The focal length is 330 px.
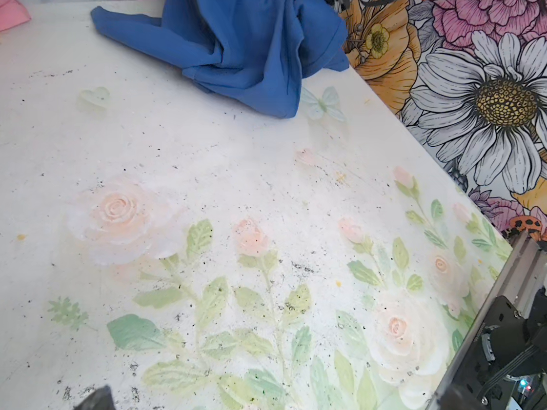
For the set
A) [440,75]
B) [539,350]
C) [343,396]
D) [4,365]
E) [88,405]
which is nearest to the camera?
[88,405]

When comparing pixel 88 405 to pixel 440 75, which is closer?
pixel 88 405

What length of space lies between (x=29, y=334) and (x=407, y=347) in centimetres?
41.2

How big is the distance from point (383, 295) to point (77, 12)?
57.9 cm

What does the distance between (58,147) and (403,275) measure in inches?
18.58

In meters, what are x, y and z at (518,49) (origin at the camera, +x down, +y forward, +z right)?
(-0.255, 0.583, 0.433)

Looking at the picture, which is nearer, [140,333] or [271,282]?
[140,333]

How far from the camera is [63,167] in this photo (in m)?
0.368

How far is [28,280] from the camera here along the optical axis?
30.2 cm

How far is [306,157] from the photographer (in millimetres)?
528

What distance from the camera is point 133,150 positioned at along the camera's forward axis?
1.357 feet

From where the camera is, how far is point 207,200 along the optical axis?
0.417m

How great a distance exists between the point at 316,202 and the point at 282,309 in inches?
6.58

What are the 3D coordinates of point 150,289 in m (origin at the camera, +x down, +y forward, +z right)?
(0.082, 0.336, -0.126)

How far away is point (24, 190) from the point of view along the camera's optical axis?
0.341 metres

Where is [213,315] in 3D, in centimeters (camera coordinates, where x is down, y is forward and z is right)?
(11.1, 34.6, -6.4)

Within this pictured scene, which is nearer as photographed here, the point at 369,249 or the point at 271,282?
the point at 271,282

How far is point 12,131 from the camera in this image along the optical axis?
14.51 inches

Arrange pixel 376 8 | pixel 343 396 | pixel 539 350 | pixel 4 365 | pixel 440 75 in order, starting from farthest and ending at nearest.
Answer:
1. pixel 376 8
2. pixel 440 75
3. pixel 539 350
4. pixel 343 396
5. pixel 4 365

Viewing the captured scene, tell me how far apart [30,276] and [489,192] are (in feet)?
2.587

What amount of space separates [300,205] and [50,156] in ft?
1.004

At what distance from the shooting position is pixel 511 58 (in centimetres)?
59.4

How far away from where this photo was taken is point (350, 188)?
20.86 inches
